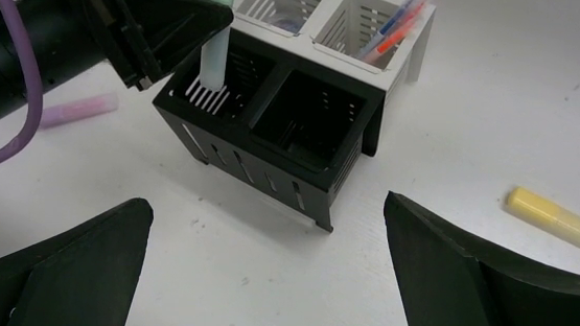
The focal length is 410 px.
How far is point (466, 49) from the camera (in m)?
0.516
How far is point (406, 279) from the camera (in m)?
0.125
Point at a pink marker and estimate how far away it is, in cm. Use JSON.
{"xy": [75, 111], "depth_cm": 54.2}
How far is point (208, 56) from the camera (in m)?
0.353
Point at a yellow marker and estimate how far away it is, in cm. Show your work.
Position in the image: (540, 211)
Edge pixels: (557, 235), (569, 212)
Size in pixels = sqrt((569 - 557)**2 + (235 - 212)**2) = 26 px
Actual size ~ 2.5 cm
Distance = focal length * actual size / size in pixels = 410 * 2.5 / 26 = 39.4 cm
